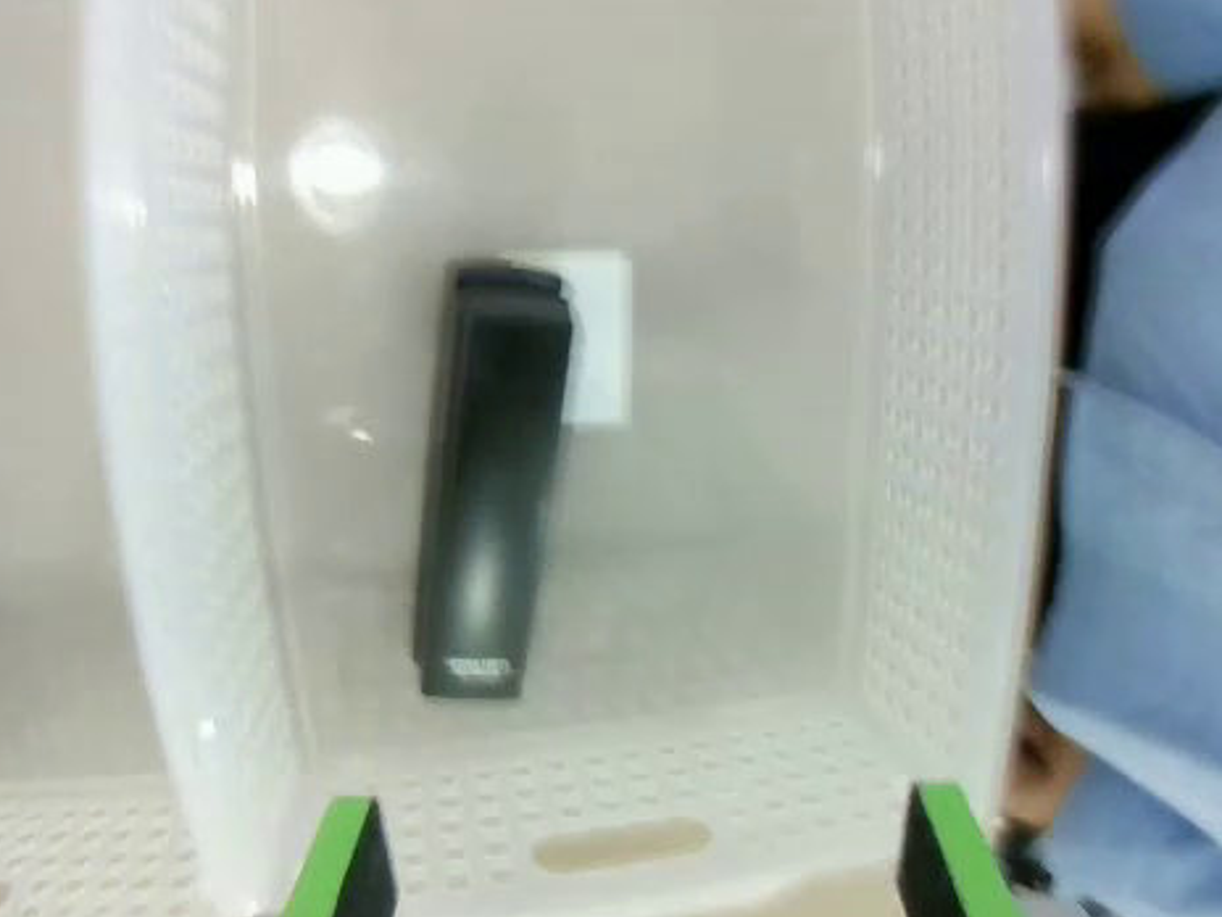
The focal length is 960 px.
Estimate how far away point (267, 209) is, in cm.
23.8
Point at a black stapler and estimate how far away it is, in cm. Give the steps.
Pixel: (493, 483)
Edges: (427, 475), (553, 488)
Size in pixels = sqrt((553 - 427)^2 + (488 - 475)^2) = 127 px
Actual size ≈ 3.1 cm
Depth = focal length * actual size / size in pixels = 960 * 3.1 / 127 = 23.4 cm
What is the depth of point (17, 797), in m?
0.268
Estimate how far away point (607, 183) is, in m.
0.255
